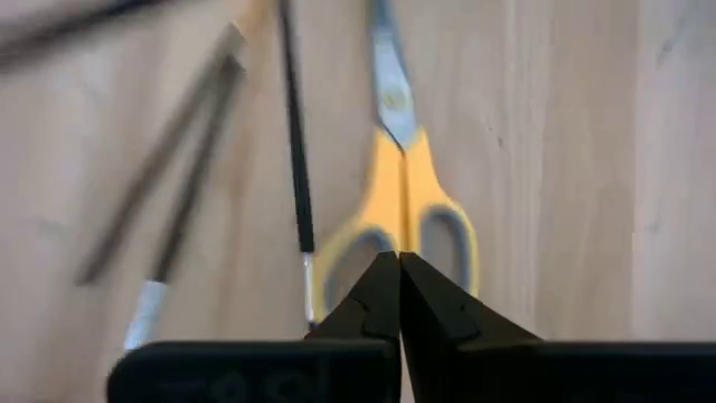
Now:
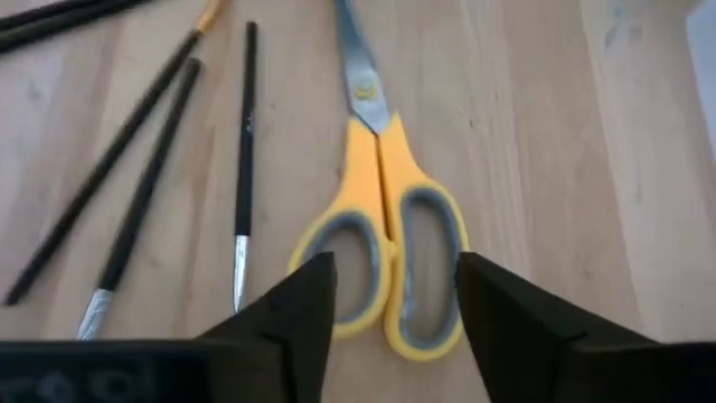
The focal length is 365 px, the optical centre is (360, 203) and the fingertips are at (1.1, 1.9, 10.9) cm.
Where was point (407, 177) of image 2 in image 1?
[429, 196]
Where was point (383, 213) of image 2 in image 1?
[403, 230]
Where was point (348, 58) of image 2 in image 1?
[379, 63]
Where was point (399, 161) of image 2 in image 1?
[423, 180]
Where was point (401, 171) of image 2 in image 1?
[423, 190]
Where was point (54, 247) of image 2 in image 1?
[115, 236]
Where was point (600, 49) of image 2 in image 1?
[651, 60]
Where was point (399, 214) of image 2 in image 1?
[419, 233]
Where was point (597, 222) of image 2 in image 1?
[610, 250]
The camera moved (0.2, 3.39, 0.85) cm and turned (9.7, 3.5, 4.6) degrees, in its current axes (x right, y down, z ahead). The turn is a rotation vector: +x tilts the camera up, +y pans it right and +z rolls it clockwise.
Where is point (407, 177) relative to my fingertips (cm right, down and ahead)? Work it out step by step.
Same point in image 1: (429, 196)
Lens distortion: small
Corrected for the turn = (429, 196) rotated by (-9.7, -3.5, -4.6) degrees = (408, 253)
Parallax in y = 253 - 177 = 76 px
Pixels from centre = 253 - 203 = 50 px
Depth = (focal length × move down - pixels from centre × move ahead) / parallax = (365 × 3.39 - 50 × 0.85) / 76 = (1237.35 - 42.5) / 76 = 1194.85 / 76 = 15.7 cm
Right of the camera = (x - centre x) × depth / focal length = (407 - 360) × 15.7 / 365 = 2.0 cm
Down from the camera = (y - centre y) × depth / focal length = (177 - 203) × 15.7 / 365 = -1.1 cm
From the fingertips = (right, down, depth) - fingertips = (2.0, -1.1, 15.7) - (1.1, 1.9, 10.9) = (0.9, -3.0, 4.8) cm
If I closed now, would that point be between the fingertips? no
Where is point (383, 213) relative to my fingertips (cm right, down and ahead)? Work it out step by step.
Same point in image 1: (403, 230)
Lens distortion: small
Corrected for the turn = (403, 230) rotated by (-9.7, -3.5, -4.6) degrees = (386, 290)
Parallax in y = 290 - 213 = 77 px
Pixels from centre = 290 - 203 = 87 px
Depth = (focal length × move down - pixels from centre × move ahead) / parallax = (365 × 3.39 - 87 × 0.85) / 77 = (1237.35 - 73.95) / 77 = 1163.4 / 77 = 15.1 cm
Right of the camera = (x - centre x) × depth / focal length = (383 - 360) × 15.1 / 365 = 1.0 cm
Down from the camera = (y - centre y) × depth / focal length = (213 - 203) × 15.1 / 365 = 0.4 cm
From the fingertips = (right, down, depth) - fingertips = (1.0, 0.4, 15.1) - (1.1, 1.9, 10.9) = (-0.1, -1.5, 4.2) cm
If I closed now, would that point be between the fingertips? no
